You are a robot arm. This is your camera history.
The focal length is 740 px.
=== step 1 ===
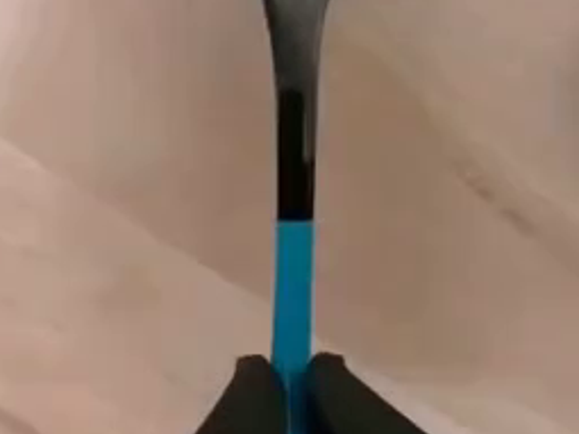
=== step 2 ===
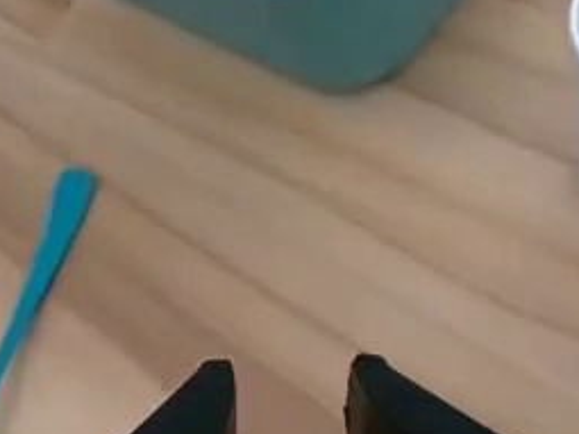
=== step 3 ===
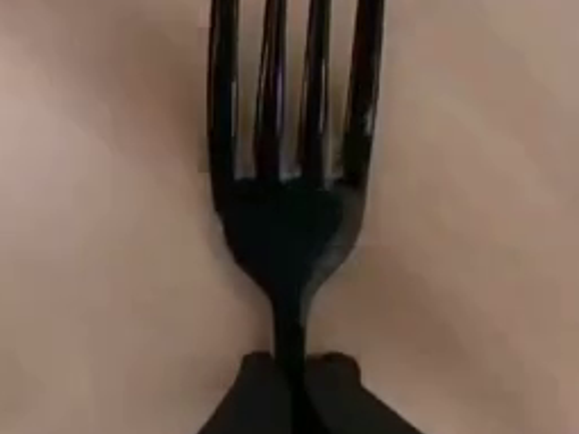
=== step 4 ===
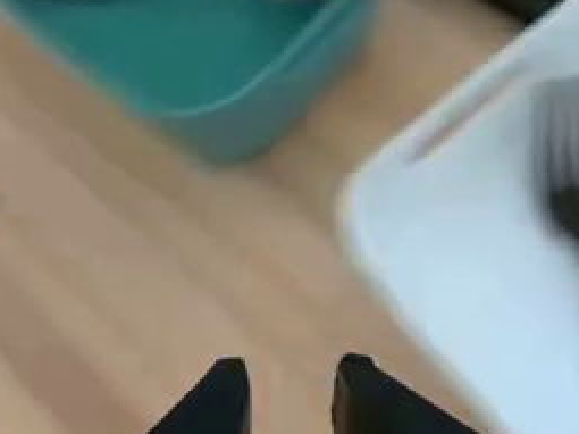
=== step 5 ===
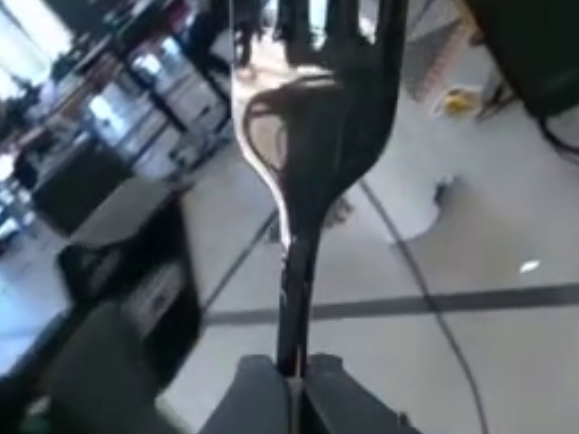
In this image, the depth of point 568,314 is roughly 67.5 in.
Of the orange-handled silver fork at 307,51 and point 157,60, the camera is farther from point 157,60.
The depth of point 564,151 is 84.5 in.
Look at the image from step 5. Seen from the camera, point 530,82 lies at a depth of 89.2 in.
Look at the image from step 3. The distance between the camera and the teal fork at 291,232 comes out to 4.0 in.
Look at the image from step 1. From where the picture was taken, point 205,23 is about 4.7 in away.
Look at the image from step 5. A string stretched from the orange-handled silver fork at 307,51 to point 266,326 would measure 97.9 in.
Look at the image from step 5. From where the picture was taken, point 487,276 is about 79.3 in away.
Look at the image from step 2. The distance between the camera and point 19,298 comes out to 11.6 in.
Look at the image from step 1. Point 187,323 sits 5.0 in from the camera.
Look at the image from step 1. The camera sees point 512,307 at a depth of 4.8 in.
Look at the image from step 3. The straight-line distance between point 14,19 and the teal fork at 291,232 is 1.9 in.
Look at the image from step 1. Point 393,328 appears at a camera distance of 4.9 in.
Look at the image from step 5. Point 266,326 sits 101.1 in from the camera.
